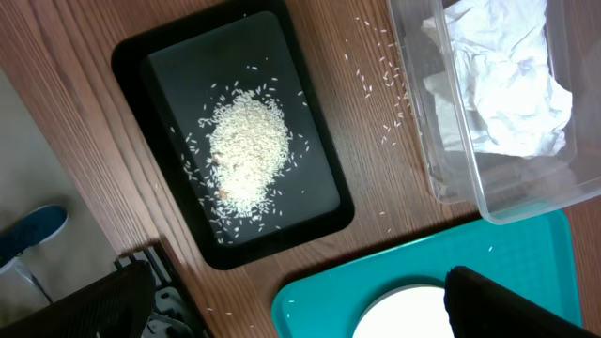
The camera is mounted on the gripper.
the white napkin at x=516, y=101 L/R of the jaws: right
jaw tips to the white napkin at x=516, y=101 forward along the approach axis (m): 0.26
